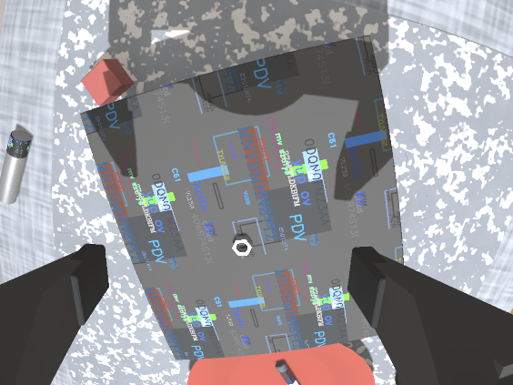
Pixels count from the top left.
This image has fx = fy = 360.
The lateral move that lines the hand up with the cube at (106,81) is 88 mm to the left.
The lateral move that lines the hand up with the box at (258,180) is 16 mm to the right.
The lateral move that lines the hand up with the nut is 7 mm to the right.
